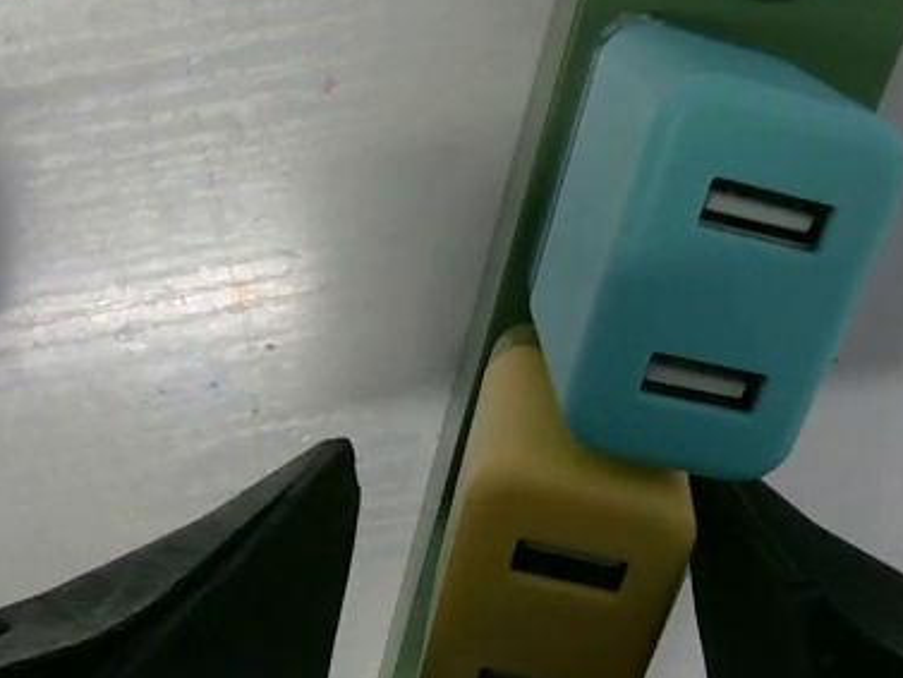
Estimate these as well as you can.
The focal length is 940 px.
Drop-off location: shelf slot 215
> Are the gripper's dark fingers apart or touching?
The gripper's fingers are apart.
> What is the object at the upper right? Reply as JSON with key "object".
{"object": "teal charger block with two USB ports"}
> Relative to my fingertips, how far to the side is the yellow charger at (568, 580) (cm)?
Right: 0.8 cm
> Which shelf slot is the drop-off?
Slot 215
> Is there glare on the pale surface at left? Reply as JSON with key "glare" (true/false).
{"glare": true}
